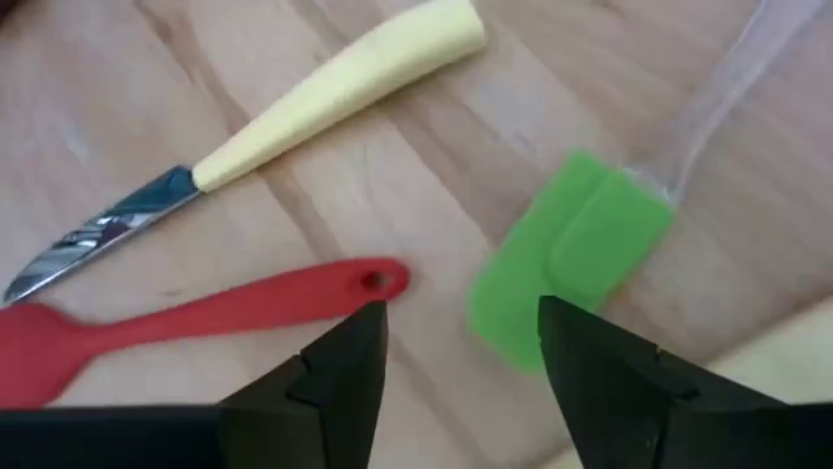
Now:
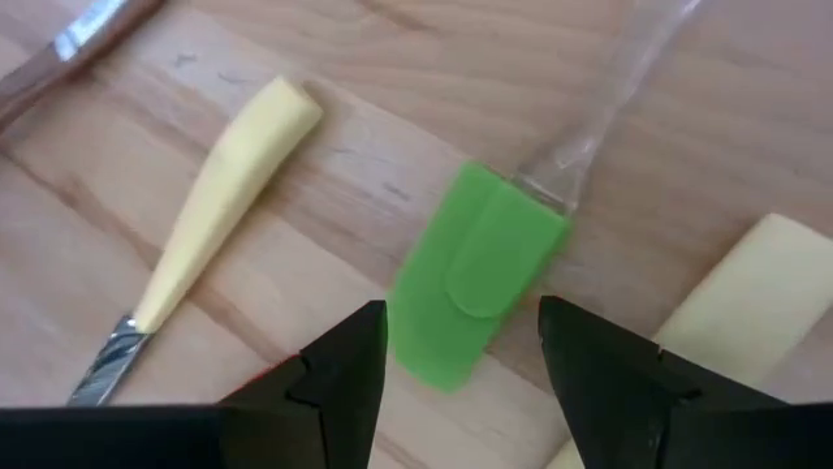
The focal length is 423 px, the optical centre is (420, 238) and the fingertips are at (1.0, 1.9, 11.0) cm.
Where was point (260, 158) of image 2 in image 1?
[407, 63]
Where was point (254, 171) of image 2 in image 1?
[392, 73]
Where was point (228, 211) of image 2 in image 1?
[341, 105]
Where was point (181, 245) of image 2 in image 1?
[273, 122]
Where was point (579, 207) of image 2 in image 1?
[685, 205]
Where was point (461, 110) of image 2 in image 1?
[615, 90]
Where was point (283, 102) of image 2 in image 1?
[461, 17]
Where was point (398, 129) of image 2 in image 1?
[550, 87]
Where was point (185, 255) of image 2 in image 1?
[272, 133]
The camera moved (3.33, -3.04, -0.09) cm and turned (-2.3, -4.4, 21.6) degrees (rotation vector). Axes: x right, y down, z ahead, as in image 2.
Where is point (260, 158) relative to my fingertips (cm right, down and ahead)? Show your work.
In image 1: (407, 63)
Lens distortion: small
With the camera's turn undone = (407, 63) rotated by (2.3, 4.4, -21.6) degrees = (371, 55)
Shift in x = 371 − 260 = 111 px
Pixels from centre = 371 − 420 = -49 px
Depth = (focal length × move right − pixels from centre × move ahead) ÷ shift = (423 × 3.33 − (-49) × (-0.09)) ÷ 111 = (1408.59 − 4.41) ÷ 111 = 1404.18 ÷ 111 = 12.7 cm
Right of the camera = (x − centre x) × depth ÷ focal length = (260 − 420) × 12.7 ÷ 423 = -4.8 cm
Down from the camera = (y − centre y) × depth ÷ focal length = (158 − 238) × 12.7 ÷ 423 = -2.4 cm
Offset = (right, down, depth) − fingertips = (-4.8, -2.4, 12.7) − (1.0, 1.9, 11.0) = (-5.8, -4.3, 1.7) cm
Between the fingers? no
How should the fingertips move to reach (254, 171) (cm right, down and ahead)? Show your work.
In image 1: (392, 73)
Lens distortion: small
With the camera's turn undone = (392, 73) rotated by (2.3, 4.4, -21.6) degrees = (361, 71)
Shift in x = 361 − 254 = 107 px
Pixels from centre = 361 − 420 = -59 px
Depth = (focal length × move right − pixels from centre × move ahead) ÷ shift = (423 × 3.33 − (-59) × (-0.09)) ÷ 107 = (1408.59 − 5.31) ÷ 107 = 1403.28 ÷ 107 = 13.1 cm
Right of the camera = (x − centre x) × depth ÷ focal length = (254 − 420) × 13.1 ÷ 423 = -5.1 cm
Down from the camera = (y − centre y) × depth ÷ focal length = (171 − 238) × 13.1 ÷ 423 = -2.1 cm
Offset = (right, down, depth) − fingertips = (-5.1, -2.1, 13.1) − (1.0, 1.9, 11.0) = (-6.1, -4.0, 2.1) cm
Between the fingers? no
